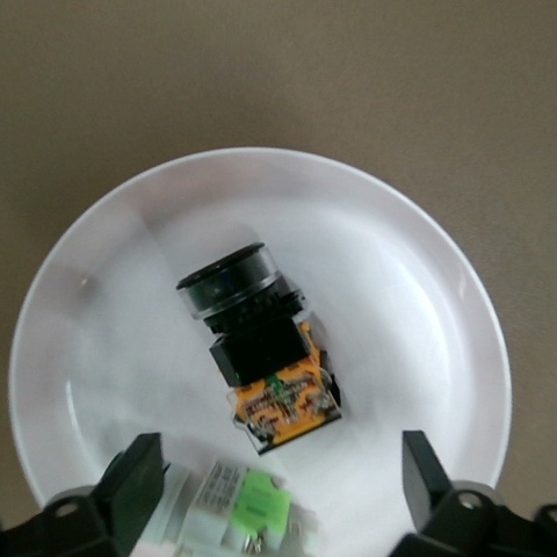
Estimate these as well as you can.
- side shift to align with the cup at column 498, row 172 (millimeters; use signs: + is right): no cup visible
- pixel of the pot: not found
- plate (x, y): column 402, row 257
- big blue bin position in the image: no big blue bin in view
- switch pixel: column 260, row 346
